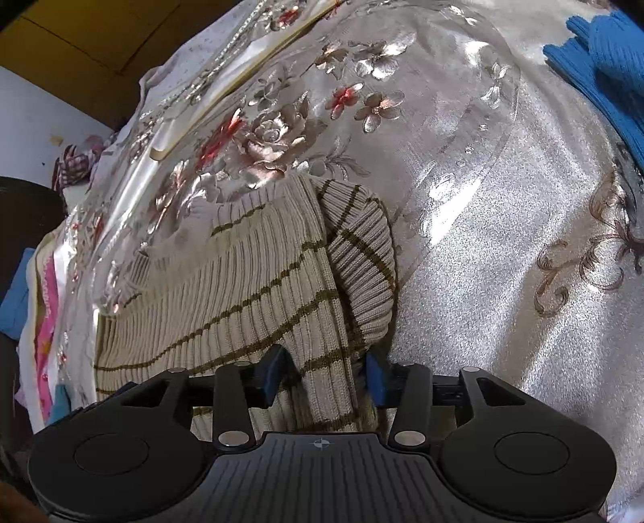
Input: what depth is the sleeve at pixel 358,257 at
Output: The z-distance from the camera to the sleeve at pixel 358,257 is 15.3 centimetres.
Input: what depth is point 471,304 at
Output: The z-distance from the camera to point 471,304 is 13.2 centimetres.
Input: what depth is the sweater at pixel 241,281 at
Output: The z-distance from the camera to the sweater at pixel 241,281 is 17.1 centimetres.
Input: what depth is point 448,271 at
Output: The z-distance from the camera to point 448,271 is 14.3 centimetres.
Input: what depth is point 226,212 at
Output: The z-distance from the camera to point 226,212 is 24.4 centimetres.
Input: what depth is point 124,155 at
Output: The z-distance from the camera to point 124,155 is 57.7 centimetres.
